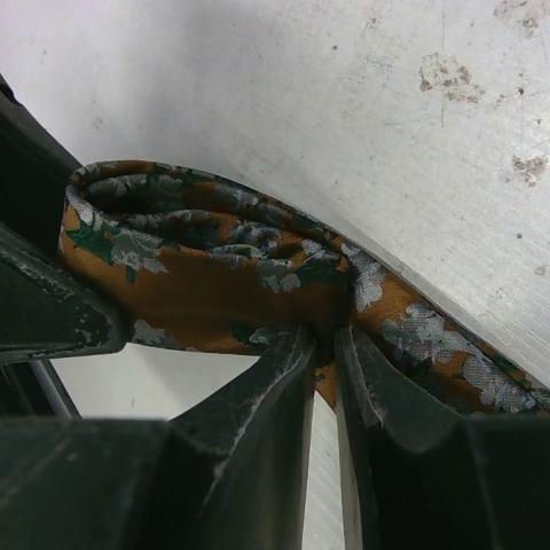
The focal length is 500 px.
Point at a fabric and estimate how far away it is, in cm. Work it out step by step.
Position in the image: (222, 268)
Edges: (63, 223), (513, 366)
Apparent size = sqrt((513 - 63)^2 + (366 - 223)^2) = 472 px
True size: about 12.3 cm
Depth = focal length * true size / apparent size = 500 * 12.3 / 472 = 13.0 cm
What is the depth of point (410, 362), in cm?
13.2
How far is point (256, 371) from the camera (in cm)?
10.2
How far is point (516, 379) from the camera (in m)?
0.12
